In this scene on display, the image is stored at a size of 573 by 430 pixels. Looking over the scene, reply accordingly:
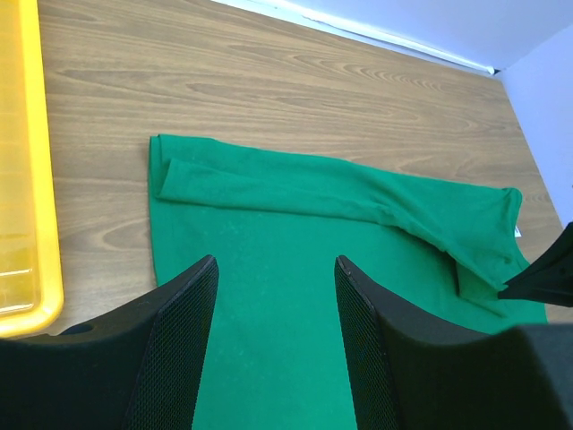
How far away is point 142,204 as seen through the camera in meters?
0.33

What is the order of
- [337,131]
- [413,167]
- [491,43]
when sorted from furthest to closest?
1. [491,43]
2. [413,167]
3. [337,131]

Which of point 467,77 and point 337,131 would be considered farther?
point 467,77

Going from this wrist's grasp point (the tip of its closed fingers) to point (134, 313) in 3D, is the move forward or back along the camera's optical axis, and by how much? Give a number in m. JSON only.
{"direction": "back", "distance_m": 0.063}

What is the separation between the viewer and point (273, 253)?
37.7 centimetres

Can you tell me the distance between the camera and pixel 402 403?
0.07 metres

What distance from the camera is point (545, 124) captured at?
76.6 centimetres

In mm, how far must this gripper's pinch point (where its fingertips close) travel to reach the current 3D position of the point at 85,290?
212

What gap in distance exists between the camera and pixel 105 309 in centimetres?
28.5

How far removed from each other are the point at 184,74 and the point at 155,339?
1.250ft

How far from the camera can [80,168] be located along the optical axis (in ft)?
1.02

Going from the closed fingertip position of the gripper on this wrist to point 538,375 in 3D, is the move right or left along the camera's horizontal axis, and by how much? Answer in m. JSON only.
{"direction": "right", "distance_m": 0.030}

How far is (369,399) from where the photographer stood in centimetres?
8.8

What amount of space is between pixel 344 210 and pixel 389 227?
80 mm

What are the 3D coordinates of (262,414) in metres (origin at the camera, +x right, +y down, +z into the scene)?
(-0.024, 0.177, 0.317)

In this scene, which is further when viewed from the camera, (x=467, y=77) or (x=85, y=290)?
(x=467, y=77)

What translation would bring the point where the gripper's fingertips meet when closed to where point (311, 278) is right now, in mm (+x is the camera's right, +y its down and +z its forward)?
(30, 48, 241)

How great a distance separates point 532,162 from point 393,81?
0.41m

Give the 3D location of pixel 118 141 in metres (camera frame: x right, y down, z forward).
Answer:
(-0.165, -0.075, 0.336)

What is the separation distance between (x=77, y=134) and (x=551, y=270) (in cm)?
51.4

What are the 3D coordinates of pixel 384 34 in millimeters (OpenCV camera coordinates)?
(175, -340, 637)

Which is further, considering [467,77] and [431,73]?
[467,77]

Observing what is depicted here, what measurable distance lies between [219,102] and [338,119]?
0.18m

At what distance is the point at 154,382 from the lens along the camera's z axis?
8.1 cm

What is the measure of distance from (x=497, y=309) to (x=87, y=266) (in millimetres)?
542

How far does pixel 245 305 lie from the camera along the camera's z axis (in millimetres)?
344

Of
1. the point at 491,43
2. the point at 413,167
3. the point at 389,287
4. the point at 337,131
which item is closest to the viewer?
the point at 389,287
